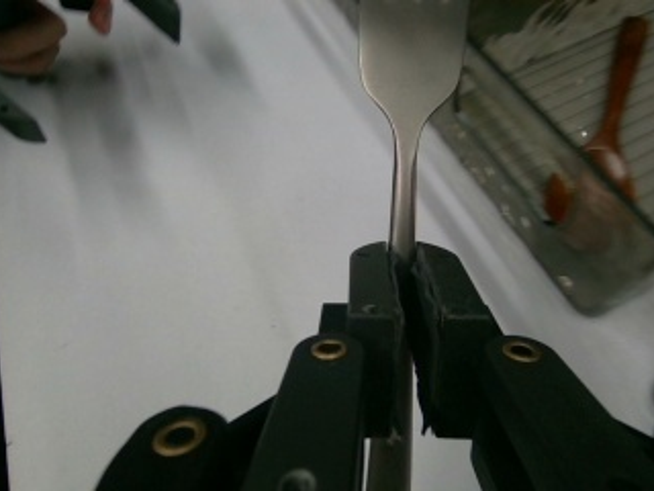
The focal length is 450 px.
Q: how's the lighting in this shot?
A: a bit dim and greyish
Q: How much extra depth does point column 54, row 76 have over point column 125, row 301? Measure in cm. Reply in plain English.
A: Around 9.6 cm deeper.
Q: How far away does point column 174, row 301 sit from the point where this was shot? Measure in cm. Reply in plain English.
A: Point column 174, row 301 sits about 23.3 cm away.
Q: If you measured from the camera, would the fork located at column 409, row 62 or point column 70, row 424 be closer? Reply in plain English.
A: The fork located at column 409, row 62 is in front.
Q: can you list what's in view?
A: black gripper, fork, clear container, brown spoon, part of a hand, white surface
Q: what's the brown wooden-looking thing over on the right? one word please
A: spoon
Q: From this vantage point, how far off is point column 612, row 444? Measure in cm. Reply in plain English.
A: Roughly 4.7 cm from the viewpoint.
